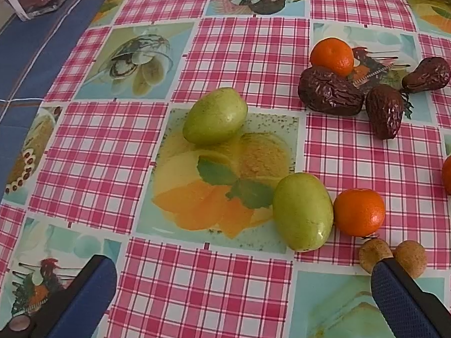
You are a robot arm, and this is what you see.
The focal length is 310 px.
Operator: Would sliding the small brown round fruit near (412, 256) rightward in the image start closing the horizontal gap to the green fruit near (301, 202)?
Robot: no
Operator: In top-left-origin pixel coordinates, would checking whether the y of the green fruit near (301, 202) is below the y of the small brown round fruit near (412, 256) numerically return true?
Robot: yes
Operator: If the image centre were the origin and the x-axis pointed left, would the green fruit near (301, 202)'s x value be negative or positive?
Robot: negative
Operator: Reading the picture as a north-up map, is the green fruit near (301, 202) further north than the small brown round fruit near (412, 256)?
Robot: yes
